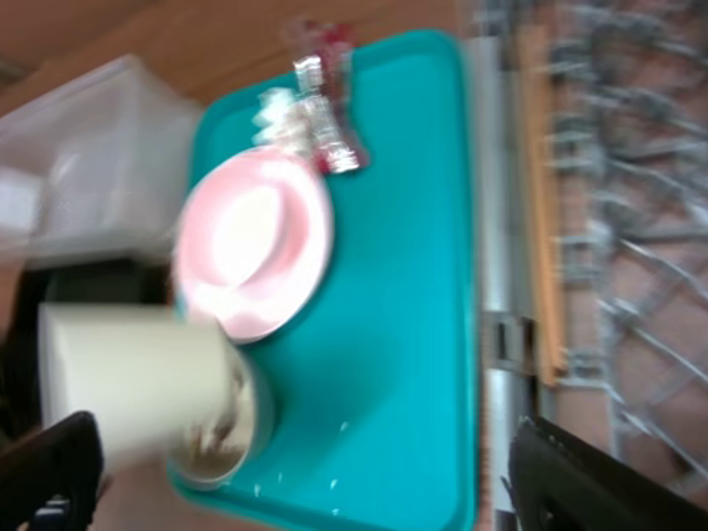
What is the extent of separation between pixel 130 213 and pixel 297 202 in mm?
167

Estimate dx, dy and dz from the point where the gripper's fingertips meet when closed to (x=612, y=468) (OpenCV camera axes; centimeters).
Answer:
(4.8, -0.5, -2.0)

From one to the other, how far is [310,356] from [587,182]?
0.248m

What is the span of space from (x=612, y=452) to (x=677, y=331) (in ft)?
0.265

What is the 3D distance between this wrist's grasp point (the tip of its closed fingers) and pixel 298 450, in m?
0.333

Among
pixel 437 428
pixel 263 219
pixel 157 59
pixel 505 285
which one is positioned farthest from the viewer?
pixel 157 59

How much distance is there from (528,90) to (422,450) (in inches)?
10.40

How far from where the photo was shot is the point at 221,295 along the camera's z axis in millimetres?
451

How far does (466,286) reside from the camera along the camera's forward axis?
360mm

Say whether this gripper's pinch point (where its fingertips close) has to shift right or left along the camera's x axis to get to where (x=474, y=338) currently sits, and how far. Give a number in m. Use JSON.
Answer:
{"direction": "right", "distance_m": 0.093}

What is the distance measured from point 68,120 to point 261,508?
0.516 m

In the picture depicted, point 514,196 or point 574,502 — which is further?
point 514,196

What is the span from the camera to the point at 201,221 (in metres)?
0.456

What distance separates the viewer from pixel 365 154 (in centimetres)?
41.7

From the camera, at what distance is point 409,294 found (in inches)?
15.04

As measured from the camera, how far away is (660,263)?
306 millimetres

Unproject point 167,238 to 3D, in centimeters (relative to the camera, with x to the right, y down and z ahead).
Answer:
(-20.1, -2.9, 49.6)

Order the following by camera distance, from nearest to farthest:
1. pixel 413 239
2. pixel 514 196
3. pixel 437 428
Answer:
pixel 514 196 < pixel 437 428 < pixel 413 239

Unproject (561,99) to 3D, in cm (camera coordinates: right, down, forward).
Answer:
(14.5, -11.7, 35.3)

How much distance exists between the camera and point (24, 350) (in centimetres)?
22.5

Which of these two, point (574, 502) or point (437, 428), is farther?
point (437, 428)

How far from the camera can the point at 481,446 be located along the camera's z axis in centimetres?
33.7

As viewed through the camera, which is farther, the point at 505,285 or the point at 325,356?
the point at 325,356

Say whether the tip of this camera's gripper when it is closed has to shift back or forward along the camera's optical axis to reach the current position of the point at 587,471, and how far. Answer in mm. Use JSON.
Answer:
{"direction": "back", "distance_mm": 20}

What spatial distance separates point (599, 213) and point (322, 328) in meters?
0.223

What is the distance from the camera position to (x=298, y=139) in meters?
0.419

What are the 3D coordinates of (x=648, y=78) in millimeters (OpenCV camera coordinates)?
(190, -122, 330)
